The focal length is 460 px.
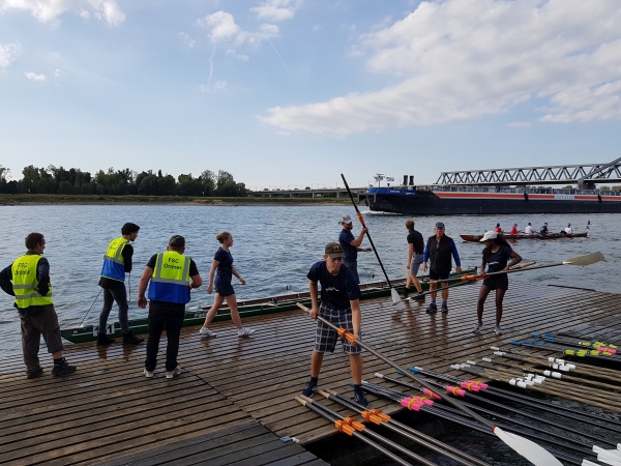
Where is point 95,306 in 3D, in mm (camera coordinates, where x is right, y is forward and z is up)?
(-7321, 15680, -2487)

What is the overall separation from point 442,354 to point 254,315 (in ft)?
12.9

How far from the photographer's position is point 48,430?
4602mm

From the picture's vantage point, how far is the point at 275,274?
2195cm

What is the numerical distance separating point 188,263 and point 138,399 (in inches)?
67.5

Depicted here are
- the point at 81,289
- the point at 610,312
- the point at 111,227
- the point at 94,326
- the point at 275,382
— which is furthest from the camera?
the point at 111,227

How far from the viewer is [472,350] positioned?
294 inches

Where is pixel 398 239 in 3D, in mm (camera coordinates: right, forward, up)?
(7359, 38250, -559)

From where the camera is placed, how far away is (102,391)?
18.2 ft

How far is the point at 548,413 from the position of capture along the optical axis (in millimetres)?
5855

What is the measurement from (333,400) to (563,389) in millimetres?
2970

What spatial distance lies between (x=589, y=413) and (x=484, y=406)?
1.14 m

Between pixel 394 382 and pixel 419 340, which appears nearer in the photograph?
pixel 394 382

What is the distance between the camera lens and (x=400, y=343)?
25.7 ft

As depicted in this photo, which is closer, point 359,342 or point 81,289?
point 359,342

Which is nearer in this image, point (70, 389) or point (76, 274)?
point (70, 389)

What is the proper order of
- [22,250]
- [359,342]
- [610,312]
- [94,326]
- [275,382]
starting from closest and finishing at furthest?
[359,342] < [275,382] < [94,326] < [610,312] < [22,250]

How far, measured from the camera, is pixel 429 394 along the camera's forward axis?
17.9 ft

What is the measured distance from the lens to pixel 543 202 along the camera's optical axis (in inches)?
2817

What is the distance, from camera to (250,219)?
71.0 meters

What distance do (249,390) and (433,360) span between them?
2.89 m

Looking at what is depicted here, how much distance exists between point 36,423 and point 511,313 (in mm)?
9035

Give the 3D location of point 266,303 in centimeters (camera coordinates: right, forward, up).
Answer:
(-100, 1041, -161)
